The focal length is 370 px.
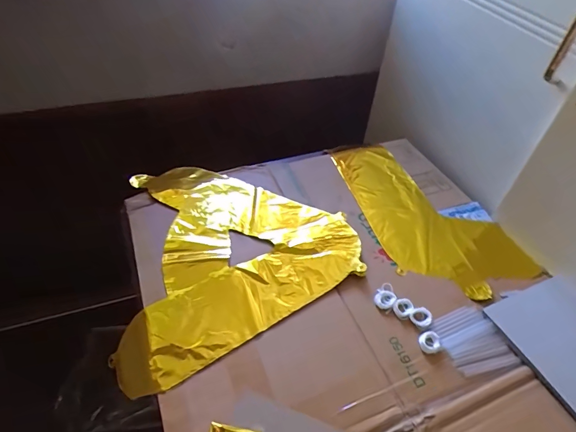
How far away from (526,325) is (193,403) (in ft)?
1.448

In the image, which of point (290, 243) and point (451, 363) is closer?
point (451, 363)

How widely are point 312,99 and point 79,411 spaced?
40.06 inches

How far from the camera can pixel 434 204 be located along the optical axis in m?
0.664

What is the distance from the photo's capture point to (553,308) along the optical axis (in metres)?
0.520

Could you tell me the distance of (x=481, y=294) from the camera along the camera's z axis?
535 millimetres

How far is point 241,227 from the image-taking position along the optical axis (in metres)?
0.595

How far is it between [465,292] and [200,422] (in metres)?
0.393

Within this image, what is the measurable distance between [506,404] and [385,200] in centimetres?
34.7

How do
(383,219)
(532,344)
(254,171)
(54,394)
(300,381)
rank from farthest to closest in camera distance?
(54,394) > (254,171) > (383,219) > (532,344) > (300,381)

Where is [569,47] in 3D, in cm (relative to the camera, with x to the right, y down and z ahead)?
(36.8, -22.0, 48.8)

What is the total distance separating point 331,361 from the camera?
45.5cm

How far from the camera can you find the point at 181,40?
3.148ft

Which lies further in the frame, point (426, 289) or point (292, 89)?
point (292, 89)

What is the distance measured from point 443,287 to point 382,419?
211 millimetres

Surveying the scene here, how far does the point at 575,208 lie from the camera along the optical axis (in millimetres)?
552

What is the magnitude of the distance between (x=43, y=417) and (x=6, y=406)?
0.076 metres

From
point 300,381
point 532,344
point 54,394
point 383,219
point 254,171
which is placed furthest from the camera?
point 54,394

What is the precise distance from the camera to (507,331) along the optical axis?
494 millimetres

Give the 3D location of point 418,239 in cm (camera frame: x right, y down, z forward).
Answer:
(20.6, 3.6, 59.0)

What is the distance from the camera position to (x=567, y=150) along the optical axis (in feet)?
1.734

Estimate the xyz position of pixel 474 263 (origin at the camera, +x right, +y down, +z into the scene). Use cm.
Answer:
(35.3, 9.0, 70.6)

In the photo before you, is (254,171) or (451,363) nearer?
(451,363)
